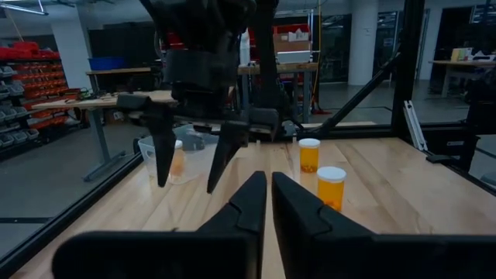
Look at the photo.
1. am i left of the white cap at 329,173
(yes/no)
Yes
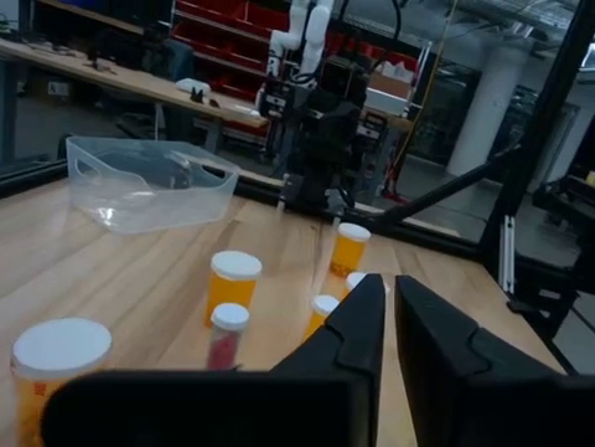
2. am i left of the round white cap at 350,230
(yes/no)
No
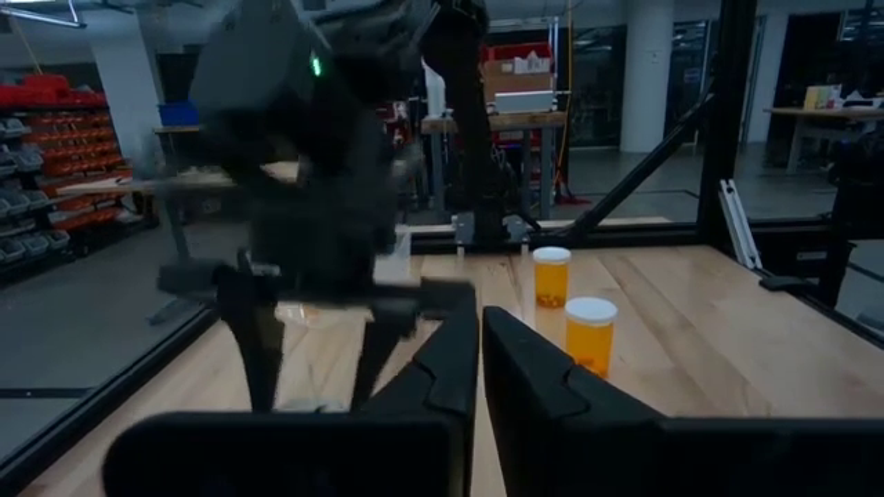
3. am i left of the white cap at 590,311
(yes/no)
Yes
